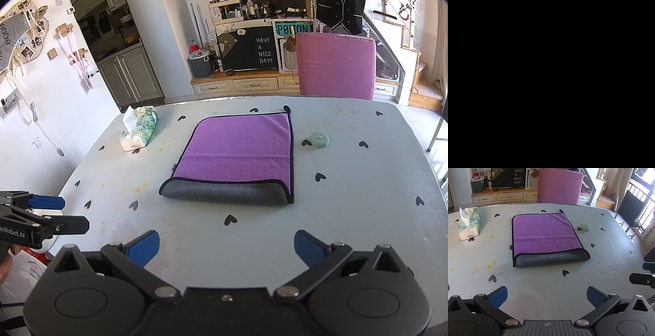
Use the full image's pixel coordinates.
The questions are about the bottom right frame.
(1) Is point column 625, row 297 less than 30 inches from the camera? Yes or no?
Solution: yes
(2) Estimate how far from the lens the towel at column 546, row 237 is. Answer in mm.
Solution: approximately 524 millimeters
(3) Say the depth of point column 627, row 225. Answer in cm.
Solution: approximately 215.4 centimeters
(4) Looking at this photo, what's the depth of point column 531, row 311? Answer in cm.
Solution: approximately 32.3 centimeters
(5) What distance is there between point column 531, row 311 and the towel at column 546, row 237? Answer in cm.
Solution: approximately 31.7 centimeters
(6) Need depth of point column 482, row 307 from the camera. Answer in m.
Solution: approximately 0.070 meters
